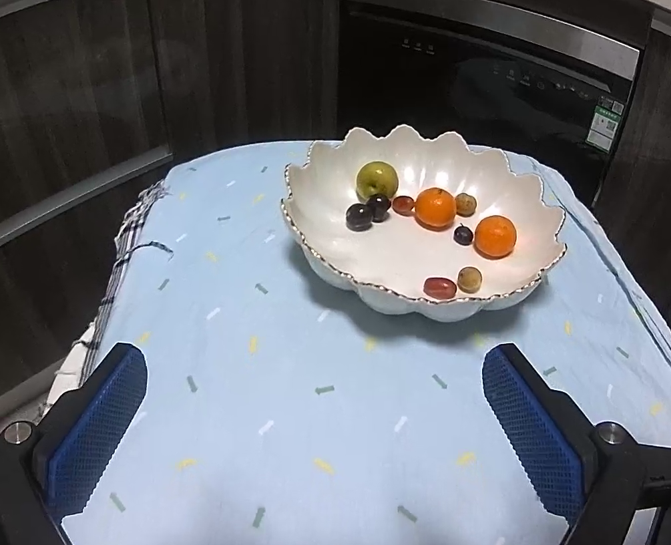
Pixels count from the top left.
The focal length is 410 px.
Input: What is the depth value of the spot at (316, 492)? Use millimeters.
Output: approx. 243 mm
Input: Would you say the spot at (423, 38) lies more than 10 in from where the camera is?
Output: yes
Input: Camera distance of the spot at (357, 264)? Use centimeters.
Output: approx. 39.5 cm
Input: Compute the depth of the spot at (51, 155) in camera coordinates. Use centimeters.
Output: approx. 50.6 cm
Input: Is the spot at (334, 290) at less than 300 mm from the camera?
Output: no
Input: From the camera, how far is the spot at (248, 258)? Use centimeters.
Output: approx. 40.1 cm
